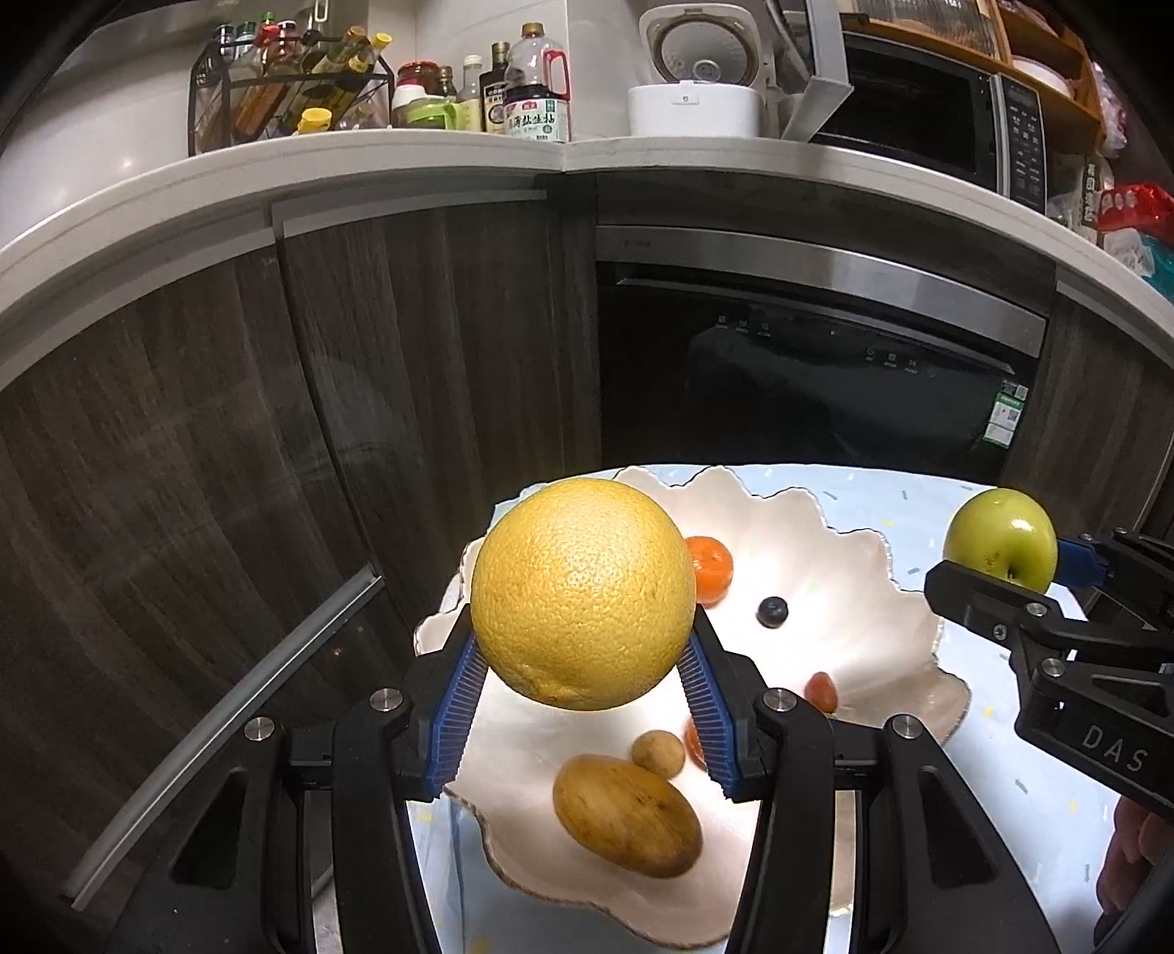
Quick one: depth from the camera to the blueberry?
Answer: Roughly 267 mm from the viewpoint.
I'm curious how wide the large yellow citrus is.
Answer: Looks like 51 mm.
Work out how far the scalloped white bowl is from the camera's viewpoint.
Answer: Around 226 mm.
